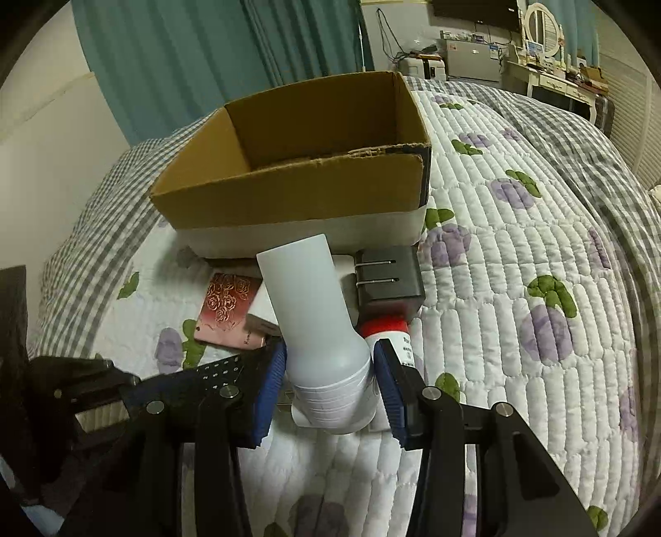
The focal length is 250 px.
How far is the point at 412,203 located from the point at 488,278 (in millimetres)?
87

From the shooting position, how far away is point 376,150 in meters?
0.13

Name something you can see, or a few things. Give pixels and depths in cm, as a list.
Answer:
- empty cardboard box [289, 198]: 16.1 cm

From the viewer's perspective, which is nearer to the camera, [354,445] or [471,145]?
[354,445]

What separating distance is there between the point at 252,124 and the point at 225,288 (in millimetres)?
224

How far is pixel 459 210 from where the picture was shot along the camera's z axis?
0.21 m

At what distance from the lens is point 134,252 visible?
28.1 centimetres

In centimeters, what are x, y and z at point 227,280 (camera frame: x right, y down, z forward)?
(-9.9, 0.3, 23.3)

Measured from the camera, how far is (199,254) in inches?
9.18

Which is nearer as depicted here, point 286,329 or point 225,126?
point 286,329

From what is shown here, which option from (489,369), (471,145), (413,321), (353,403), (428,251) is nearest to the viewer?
(353,403)

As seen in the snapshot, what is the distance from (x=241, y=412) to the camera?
6.8cm

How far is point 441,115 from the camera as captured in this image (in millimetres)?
320

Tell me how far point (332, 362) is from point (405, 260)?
3.34 inches

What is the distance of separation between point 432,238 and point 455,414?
176 mm

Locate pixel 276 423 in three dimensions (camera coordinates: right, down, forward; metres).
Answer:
(-0.038, 0.103, 0.156)

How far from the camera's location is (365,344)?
118mm

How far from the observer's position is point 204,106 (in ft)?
3.66
